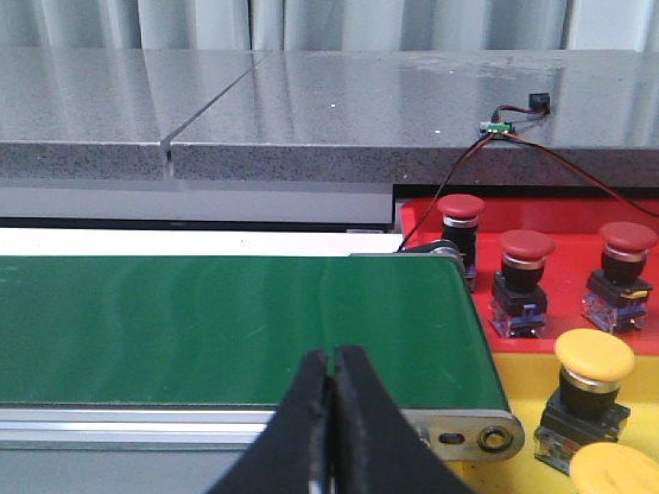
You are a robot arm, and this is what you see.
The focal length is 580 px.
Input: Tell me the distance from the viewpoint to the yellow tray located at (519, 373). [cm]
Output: About 37.6 centimeters.
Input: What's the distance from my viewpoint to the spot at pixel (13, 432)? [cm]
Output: Around 28.3 centimeters.
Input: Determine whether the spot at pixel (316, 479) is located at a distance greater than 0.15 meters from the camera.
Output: no
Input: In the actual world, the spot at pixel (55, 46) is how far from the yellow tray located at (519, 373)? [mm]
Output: Close to 1162 millimeters.
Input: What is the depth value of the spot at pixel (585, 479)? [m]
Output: Approximately 0.231 meters.
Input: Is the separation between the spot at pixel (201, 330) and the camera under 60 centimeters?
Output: yes
